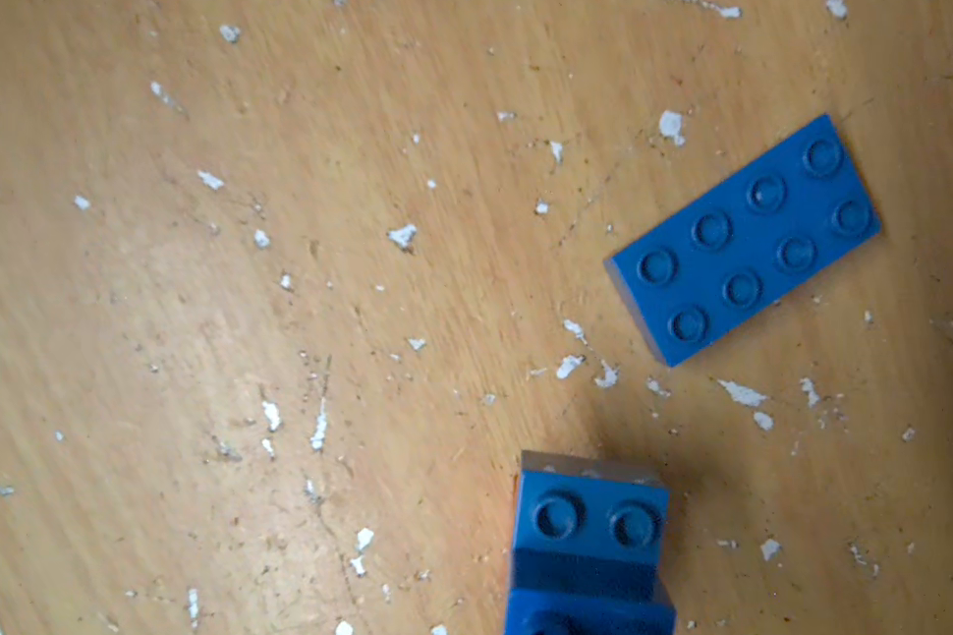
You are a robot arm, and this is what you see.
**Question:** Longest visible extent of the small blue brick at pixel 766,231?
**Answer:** It comes to about 0.063 m.

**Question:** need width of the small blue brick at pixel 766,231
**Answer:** I'd put it at 0.031 m.

